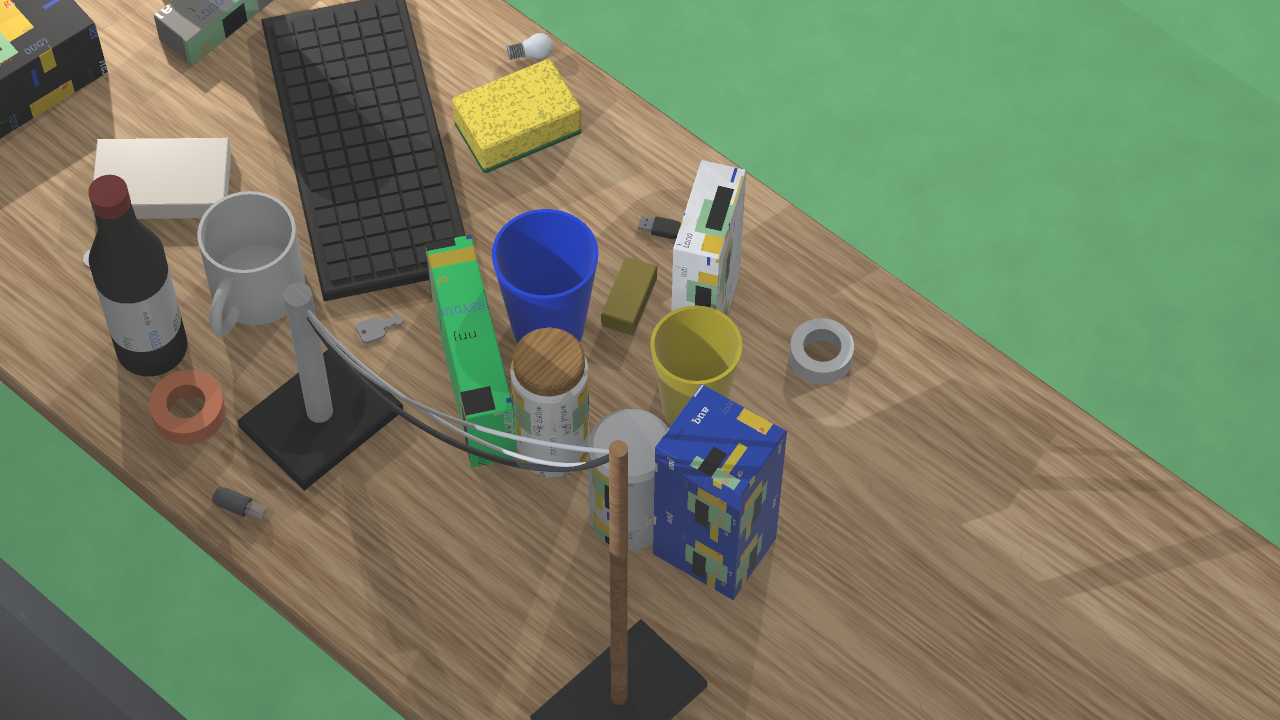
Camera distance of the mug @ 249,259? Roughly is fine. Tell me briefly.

The depth is 2.4 m.

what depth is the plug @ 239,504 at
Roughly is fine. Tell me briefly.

Estimated at 2.2 m.

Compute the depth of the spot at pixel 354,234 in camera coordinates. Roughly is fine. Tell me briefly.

Somewhere near 2.4 m.

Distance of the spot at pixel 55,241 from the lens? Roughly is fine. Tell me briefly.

That's 2.4 m.

